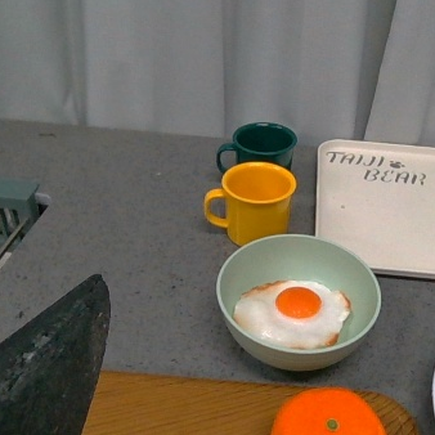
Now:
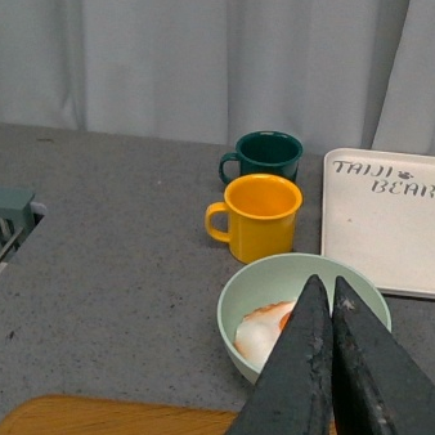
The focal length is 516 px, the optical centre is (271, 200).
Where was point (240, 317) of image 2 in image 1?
[238, 294]
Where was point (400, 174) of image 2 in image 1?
[392, 163]
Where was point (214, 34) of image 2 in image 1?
[210, 29]
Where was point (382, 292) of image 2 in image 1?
[375, 272]
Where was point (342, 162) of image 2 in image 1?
[336, 153]
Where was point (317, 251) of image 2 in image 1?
[311, 234]
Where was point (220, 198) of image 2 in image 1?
[218, 185]
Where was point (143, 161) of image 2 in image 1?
[143, 154]
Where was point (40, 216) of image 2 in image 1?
[44, 207]
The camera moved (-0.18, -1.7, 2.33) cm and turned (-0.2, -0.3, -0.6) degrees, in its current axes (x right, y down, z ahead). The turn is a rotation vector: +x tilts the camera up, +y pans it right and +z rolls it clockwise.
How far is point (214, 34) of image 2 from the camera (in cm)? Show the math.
In image 1: (210, 29)
Lens distortion: small
Corrected for the turn = (210, 29) rotated by (0.2, 0.3, 0.6) degrees = (214, 26)
Parallax in y = 26 - 34 = -8 px, too small to triangulate
Estimated depth ~ 64.5 cm
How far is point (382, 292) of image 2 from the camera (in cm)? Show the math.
In image 1: (375, 272)
Lens distortion: small
Corrected for the turn = (375, 272) rotated by (0.2, 0.3, 0.6) degrees = (377, 271)
Parallax in y = 271 - 292 = -21 px
Pixels from centre = 271 - 200 = 71 px
Depth = (focal length * move down - pixels from centre * move ahead) / parallax = (516 * (-1.7) - 71 * 2.33) / (-21) = (-877.2 - 165.43) / (-21) = -1042.63 / (-21) = 49.6 cm
